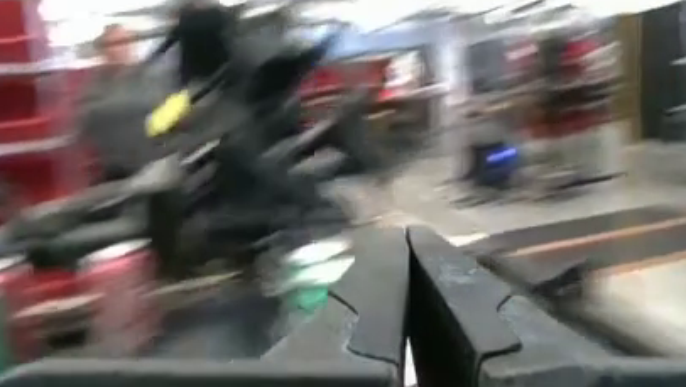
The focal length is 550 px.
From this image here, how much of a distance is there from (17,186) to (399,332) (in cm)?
270.1

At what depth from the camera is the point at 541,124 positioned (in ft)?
15.981

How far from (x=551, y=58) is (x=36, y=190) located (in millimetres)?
4194

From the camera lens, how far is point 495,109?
4861mm

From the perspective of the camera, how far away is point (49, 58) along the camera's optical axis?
2.375m

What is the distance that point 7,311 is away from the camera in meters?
0.661

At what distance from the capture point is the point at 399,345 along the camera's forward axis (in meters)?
0.063

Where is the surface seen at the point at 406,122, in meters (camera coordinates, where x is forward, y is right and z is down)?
(5.012, 0.588, -0.662)

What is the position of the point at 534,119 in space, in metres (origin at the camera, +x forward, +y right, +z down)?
(4.860, 1.731, -0.675)

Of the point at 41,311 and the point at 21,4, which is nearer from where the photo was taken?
the point at 41,311

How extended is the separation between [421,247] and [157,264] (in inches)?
43.62

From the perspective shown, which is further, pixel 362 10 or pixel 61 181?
pixel 362 10

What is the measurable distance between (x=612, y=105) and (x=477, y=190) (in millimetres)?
1427

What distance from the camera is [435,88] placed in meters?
4.970

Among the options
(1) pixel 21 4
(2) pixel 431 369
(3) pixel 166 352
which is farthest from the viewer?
(1) pixel 21 4

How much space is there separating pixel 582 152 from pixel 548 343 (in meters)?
5.299

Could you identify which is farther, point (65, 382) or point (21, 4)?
point (21, 4)

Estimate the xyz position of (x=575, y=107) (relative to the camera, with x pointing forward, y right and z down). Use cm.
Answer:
(483.2, 209.3, -77.9)

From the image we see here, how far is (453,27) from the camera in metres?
4.899

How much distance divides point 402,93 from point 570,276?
4.376 m

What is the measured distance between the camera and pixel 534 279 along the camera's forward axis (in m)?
0.723

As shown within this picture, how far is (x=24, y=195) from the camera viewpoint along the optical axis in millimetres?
2380

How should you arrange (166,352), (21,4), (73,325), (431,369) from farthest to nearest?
(21,4), (73,325), (166,352), (431,369)
